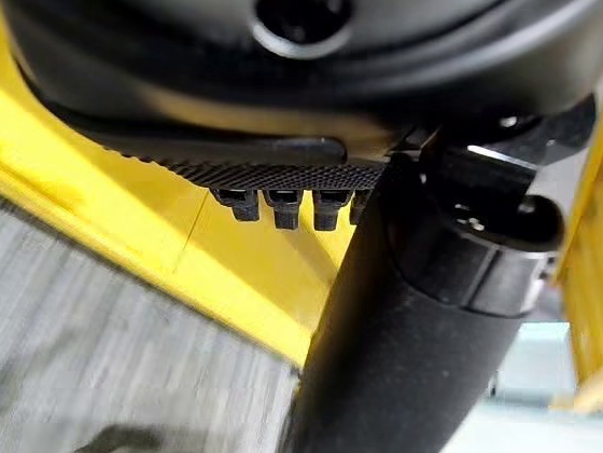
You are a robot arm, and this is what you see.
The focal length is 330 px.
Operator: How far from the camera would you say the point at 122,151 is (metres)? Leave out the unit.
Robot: 0.071
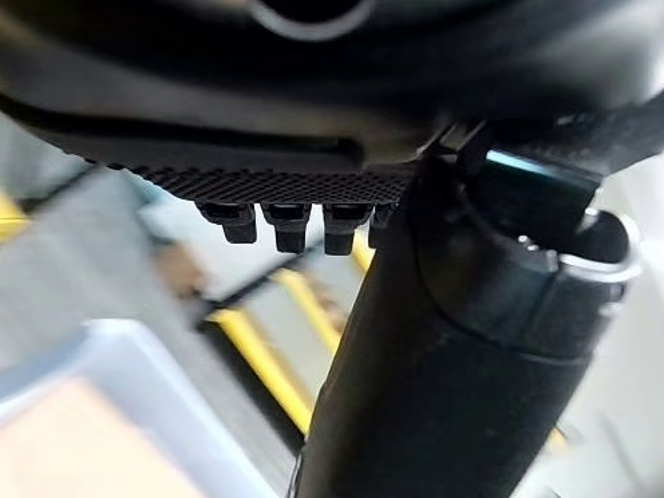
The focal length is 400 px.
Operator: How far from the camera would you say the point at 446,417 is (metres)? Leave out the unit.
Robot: 0.069
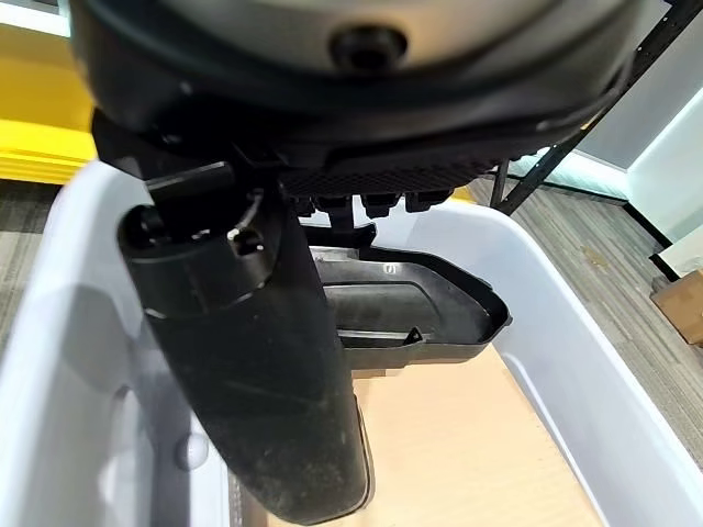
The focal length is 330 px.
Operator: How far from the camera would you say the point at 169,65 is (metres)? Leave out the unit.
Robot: 0.043
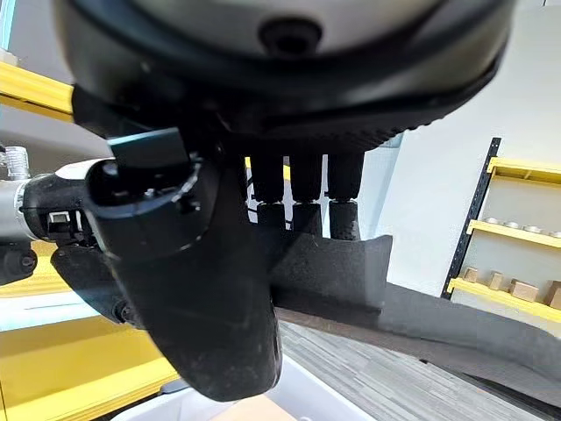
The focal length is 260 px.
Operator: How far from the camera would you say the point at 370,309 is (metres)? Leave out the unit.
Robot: 0.089
